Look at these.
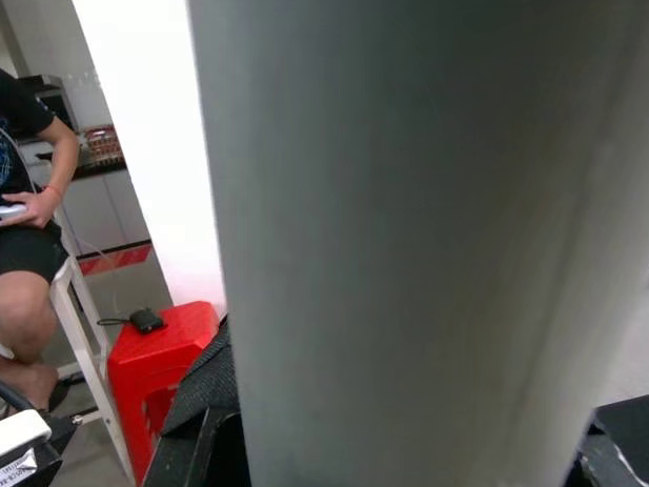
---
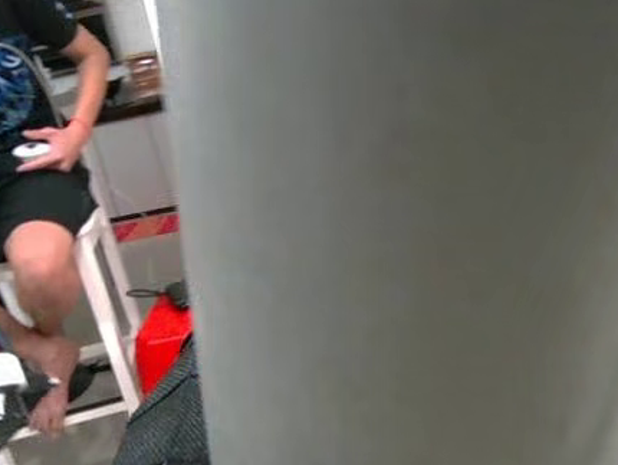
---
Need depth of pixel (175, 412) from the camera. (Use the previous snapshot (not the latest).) 6.9 cm.
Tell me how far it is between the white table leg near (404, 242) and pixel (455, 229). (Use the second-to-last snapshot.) 0.5 cm.
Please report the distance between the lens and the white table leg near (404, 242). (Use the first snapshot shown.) 4.5 cm.
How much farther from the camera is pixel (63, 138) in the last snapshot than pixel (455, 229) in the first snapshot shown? 125.3 cm.
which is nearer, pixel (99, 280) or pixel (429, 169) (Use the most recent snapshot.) Pixel (429, 169).
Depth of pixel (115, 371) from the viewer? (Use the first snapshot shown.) 101.4 cm.
